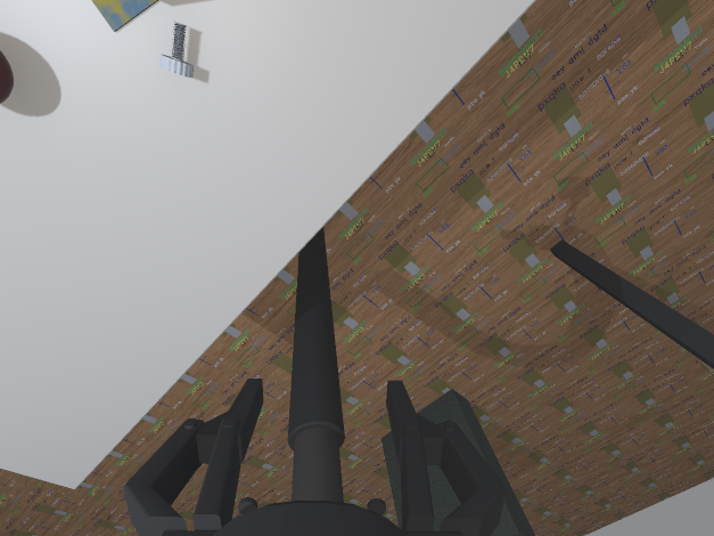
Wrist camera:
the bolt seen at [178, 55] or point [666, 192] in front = bolt seen at [178, 55]
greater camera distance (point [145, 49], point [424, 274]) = point [424, 274]
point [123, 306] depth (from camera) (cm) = 38.0
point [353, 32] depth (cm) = 28.8
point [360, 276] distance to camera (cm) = 141.6
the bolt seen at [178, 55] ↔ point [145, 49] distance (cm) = 3.3
